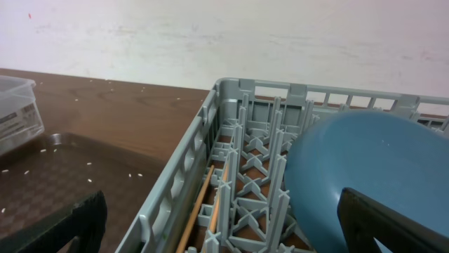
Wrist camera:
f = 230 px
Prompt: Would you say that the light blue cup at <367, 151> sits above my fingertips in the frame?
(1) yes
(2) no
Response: (1) yes

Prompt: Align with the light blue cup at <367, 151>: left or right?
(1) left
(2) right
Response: (2) right

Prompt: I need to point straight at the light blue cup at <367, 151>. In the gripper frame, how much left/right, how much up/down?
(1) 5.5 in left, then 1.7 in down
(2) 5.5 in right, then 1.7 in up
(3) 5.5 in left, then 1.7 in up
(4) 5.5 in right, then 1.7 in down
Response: (4) 5.5 in right, then 1.7 in down

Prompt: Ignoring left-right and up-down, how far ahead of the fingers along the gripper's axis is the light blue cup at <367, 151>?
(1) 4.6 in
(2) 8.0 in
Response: (1) 4.6 in

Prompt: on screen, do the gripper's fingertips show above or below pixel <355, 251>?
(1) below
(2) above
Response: (2) above

